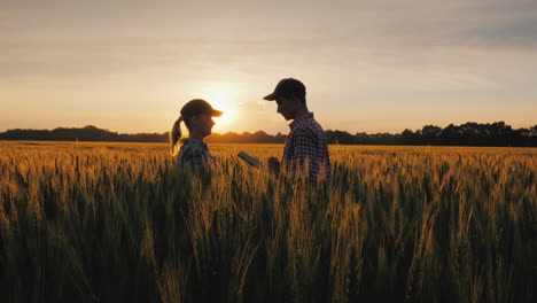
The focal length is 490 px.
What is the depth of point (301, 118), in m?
2.91
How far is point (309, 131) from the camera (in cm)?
282.8
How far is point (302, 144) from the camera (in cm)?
284.2
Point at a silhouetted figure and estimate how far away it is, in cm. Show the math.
Pixel: (300, 134)
Edge pixels: (287, 78), (311, 179)
Span in the image = √((311 − 287)² + (179 − 78)²) = 104 px
Physical span ≈ 60.4 cm
Distance from the camera = focal length × physical span ÷ span in the image = 490 × 60.4 ÷ 104 = 284.6 cm
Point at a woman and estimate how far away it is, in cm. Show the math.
Pixel: (196, 134)
Edge pixels: (189, 166), (199, 99)
Span in the image = √((199 − 189)² + (166 − 99)²) = 68 px
Physical span ≈ 44.5 cm
Distance from the camera = focal length × physical span ÷ span in the image = 490 × 44.5 ÷ 68 = 320.7 cm
